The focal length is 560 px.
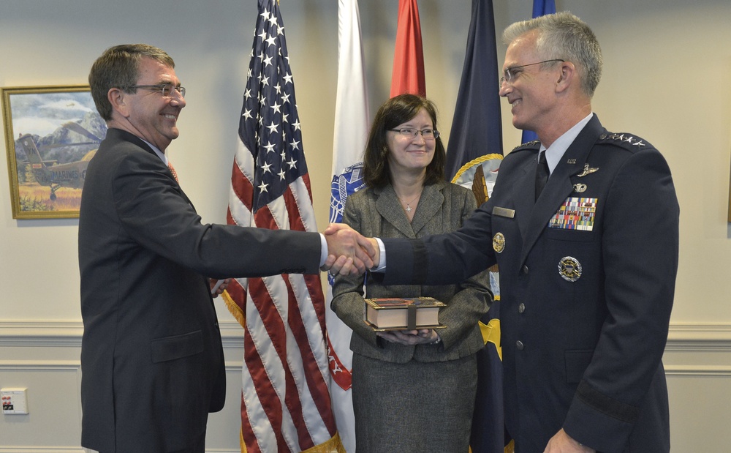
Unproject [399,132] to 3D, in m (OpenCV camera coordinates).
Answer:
(0.15, -0.40, 2.39)

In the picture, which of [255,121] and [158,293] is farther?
[255,121]

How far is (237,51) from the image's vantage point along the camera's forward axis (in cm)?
317

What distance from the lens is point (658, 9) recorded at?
295 cm

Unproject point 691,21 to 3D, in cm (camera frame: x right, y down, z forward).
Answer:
(170, -107, 292)

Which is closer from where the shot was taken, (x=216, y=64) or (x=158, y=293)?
(x=158, y=293)

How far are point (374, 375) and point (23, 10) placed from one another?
285cm

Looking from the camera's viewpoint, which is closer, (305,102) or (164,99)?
(164,99)

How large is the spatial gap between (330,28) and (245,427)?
2.19 metres

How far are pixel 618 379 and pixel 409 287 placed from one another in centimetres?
104

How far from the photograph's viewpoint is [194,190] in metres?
3.25

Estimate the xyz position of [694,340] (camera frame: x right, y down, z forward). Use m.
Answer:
(1.76, 0.61, 3.00)

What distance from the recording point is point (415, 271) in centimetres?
191

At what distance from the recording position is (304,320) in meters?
2.88

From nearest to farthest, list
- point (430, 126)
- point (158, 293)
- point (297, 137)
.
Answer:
point (158, 293) < point (430, 126) < point (297, 137)

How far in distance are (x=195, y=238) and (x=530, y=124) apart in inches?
40.5

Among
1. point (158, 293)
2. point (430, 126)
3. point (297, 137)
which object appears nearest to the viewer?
point (158, 293)

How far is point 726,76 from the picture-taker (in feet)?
9.57

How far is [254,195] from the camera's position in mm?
2785

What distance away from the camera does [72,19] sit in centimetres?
318

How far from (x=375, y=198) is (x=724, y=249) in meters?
1.97

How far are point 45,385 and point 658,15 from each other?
3990mm

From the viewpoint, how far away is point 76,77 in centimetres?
319
